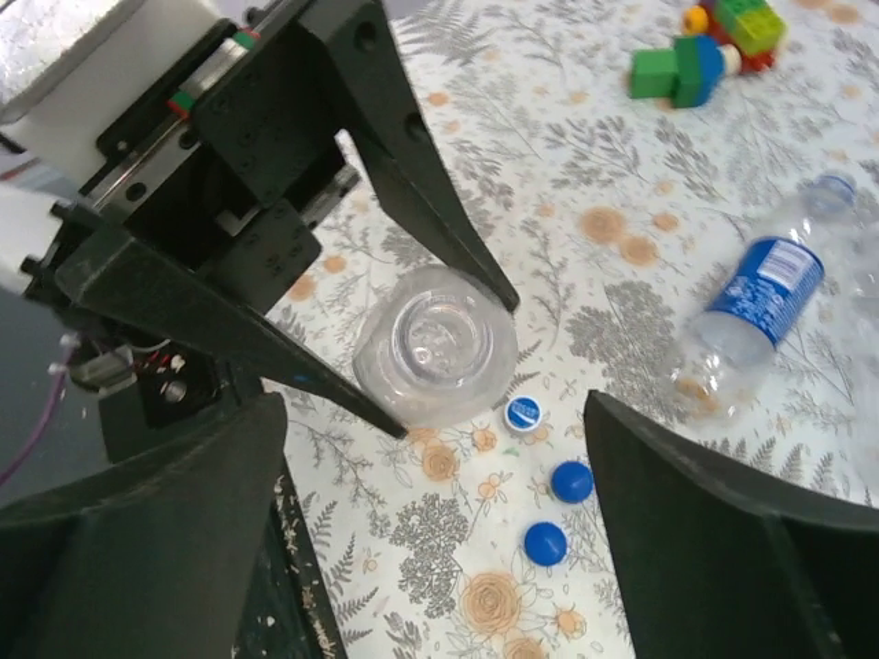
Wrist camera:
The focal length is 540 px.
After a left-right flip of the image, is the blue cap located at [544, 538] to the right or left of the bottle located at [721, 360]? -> Right
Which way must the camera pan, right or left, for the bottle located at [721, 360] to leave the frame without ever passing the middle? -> Left
